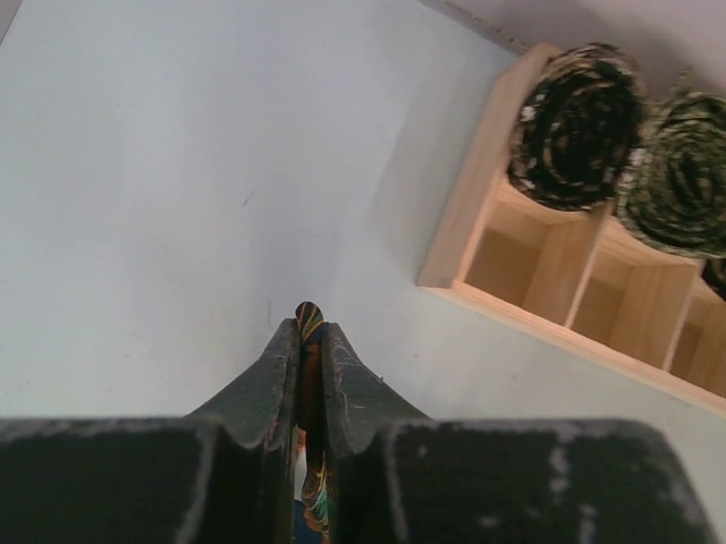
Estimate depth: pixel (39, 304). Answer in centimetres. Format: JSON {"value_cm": 27}
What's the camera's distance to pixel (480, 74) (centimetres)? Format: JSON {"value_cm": 35}
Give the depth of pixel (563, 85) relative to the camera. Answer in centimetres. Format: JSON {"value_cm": 26}
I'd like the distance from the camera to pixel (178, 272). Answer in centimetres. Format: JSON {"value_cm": 29}
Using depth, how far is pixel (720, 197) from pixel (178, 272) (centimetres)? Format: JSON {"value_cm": 31}
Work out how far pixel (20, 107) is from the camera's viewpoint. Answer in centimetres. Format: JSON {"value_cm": 27}
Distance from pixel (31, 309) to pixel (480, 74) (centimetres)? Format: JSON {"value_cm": 33}
